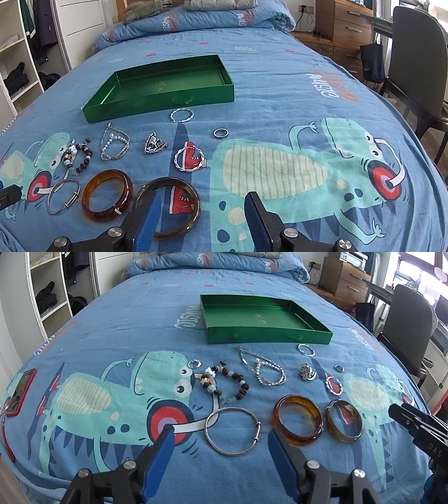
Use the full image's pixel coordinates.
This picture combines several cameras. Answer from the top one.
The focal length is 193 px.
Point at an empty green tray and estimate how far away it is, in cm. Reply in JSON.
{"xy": [167, 107], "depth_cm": 34.1}
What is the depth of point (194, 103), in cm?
34.1
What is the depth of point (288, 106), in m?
0.322
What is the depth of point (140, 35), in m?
1.267
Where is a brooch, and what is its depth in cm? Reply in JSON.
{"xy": [154, 144], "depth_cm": 27.0}
